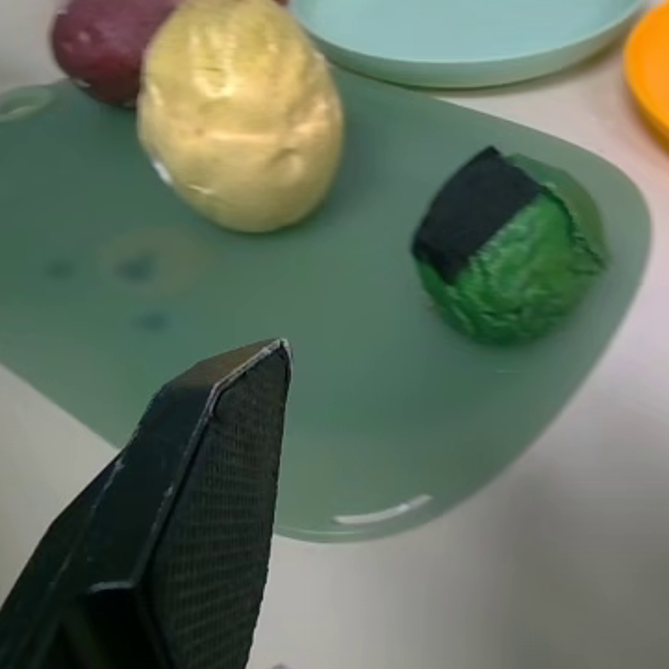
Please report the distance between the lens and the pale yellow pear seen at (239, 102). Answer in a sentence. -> The distance between the lens and the pale yellow pear seen at (239, 102) is 23.0 cm.
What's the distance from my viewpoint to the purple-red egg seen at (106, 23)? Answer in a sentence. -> Looking through the camera, the purple-red egg seen at (106, 23) is about 31.6 cm away.
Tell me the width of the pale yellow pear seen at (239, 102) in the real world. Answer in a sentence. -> The pale yellow pear seen at (239, 102) is approximately 7.6 cm in width.
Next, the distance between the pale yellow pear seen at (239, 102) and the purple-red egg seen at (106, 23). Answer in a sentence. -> From the pale yellow pear seen at (239, 102) to the purple-red egg seen at (106, 23) it is 13.3 cm.
